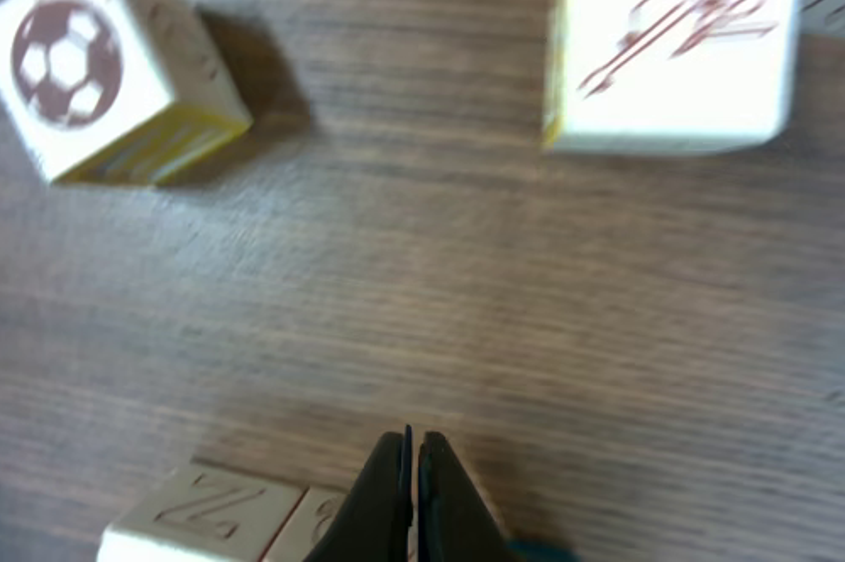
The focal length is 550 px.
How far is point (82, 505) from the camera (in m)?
0.136
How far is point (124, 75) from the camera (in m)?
0.090
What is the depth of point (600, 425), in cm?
11.4
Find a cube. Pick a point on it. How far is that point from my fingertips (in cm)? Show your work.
Where the fingertips would meet: at (411, 457), depth ≈ 9.5 cm
Cube: at (97, 51), depth ≈ 9.0 cm
Forward = object depth − fingertip depth = 9.0 − 9.5 = -0.5 cm
Right of the fingertips ≈ -5.2 cm
Down from the fingertips ≈ -6.9 cm
Distance = √(forward² + right² + down²) = √((-0.5)² + (-5.2)² + (-6.9)²) = 8.7 cm
